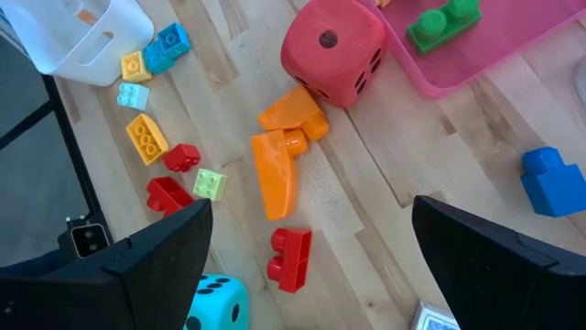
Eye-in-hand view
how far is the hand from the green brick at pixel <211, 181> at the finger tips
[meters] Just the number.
0.271

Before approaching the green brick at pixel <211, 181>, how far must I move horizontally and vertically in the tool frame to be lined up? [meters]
left 0.109; down 0.089

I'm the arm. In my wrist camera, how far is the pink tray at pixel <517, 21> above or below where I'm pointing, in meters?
up 0.086

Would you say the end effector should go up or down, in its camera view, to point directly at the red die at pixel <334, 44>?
up

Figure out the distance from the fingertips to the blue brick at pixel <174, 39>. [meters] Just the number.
0.371

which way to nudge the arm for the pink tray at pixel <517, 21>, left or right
right

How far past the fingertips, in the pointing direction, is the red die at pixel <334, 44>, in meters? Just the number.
0.192

